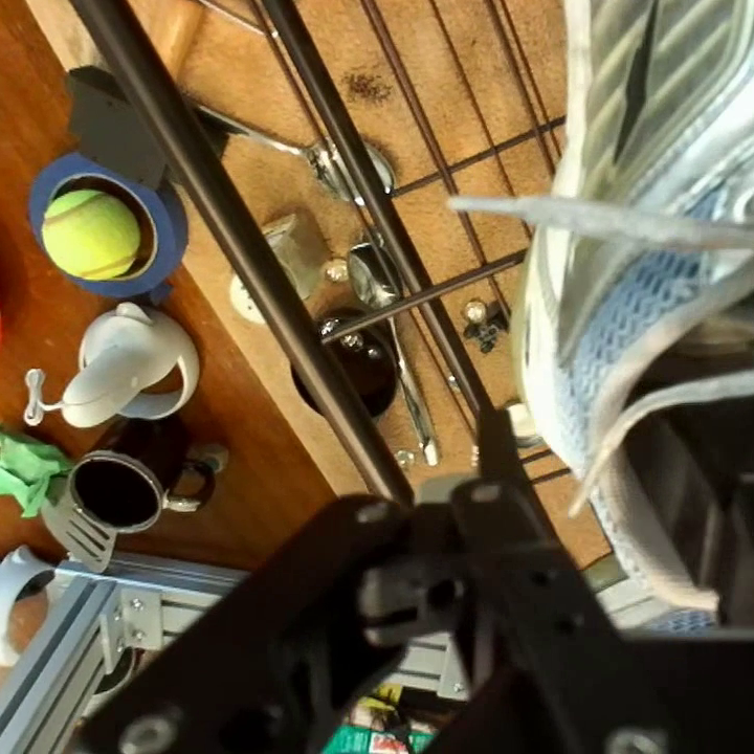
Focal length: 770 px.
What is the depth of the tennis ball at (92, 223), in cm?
53.4
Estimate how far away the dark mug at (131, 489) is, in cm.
59.1
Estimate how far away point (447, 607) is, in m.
0.122
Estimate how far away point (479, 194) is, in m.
0.538
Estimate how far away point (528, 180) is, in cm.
53.2
